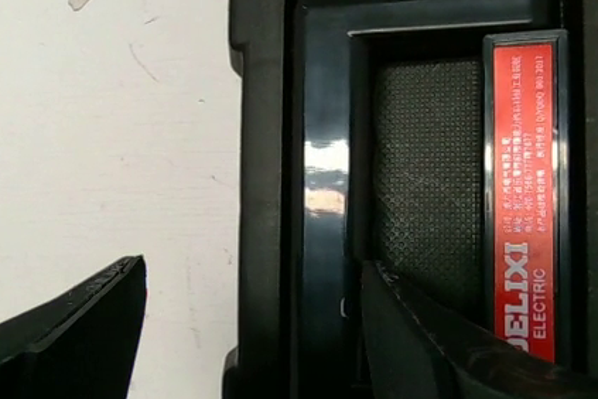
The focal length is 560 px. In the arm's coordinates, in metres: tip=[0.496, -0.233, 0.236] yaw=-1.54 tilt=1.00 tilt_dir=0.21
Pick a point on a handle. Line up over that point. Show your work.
Handle: at (324, 204)
Going straight down, the gripper lands at: (267, 270)
Error right in the picture ≈ 0.018 m
Error up in the picture ≈ 0.019 m
Picture right, in the arm's axes = (cos(yaw), sin(yaw)) = (cos(-1.54), sin(-1.54)) = (0.031, -1.000)
Picture up, in the arm's axes = (-sin(yaw), cos(yaw)) = (1.000, 0.031)
Move = error right × picture right + error up × picture up = 0.018 × (0.031, -1.000) + 0.019 × (1.000, 0.031) = (0.020, -0.017) m
Target = tip + move = (0.496, -0.233) + (0.020, -0.017) = (0.516, -0.250) m
Length of the move = √(0.020² + (-0.017)²) = 0.026 m
Lined up to begin with (within 0.02 m)? 0.026 ≥ 0.02, so no
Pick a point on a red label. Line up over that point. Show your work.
Red label: at (525, 204)
Going straight down, the gripper lands at: (267, 270)
Error right in the picture ≈ 0.071 m
Error up in the picture ≈ 0.018 m
Picture right, in the arm's axes = (cos(yaw), sin(yaw)) = (cos(-1.54), sin(-1.54)) = (0.031, -1.000)
Picture up, in the arm's axes = (-sin(yaw), cos(yaw)) = (1.000, 0.031)
Move = error right × picture right + error up × picture up = 0.071 × (0.031, -1.000) + 0.018 × (1.000, 0.031) = (0.020, -0.070) m
Target = tip + move = (0.496, -0.233) + (0.020, -0.070) = (0.516, -0.303) m
Length of the move = √(0.020² + (-0.070)²) = 0.073 m
Lined up to begin with (within 0.02 m)? 0.073 ≥ 0.02, so no
